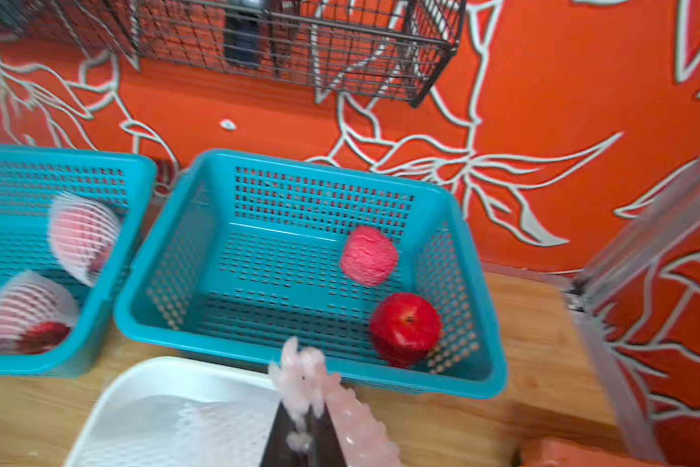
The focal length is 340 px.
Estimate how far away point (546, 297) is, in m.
0.495
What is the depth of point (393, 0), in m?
0.348
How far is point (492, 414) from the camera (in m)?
0.372
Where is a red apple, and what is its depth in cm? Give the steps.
Position in the image: (405, 320)
Edges: (379, 355), (428, 302)
Apparent size = sqrt((428 - 379)**2 + (355 - 302)**2) = 72 px
Actual size ~ 7.7 cm
Depth = focal length * actual size / apparent size = 340 * 7.7 / 72 = 36.4 cm
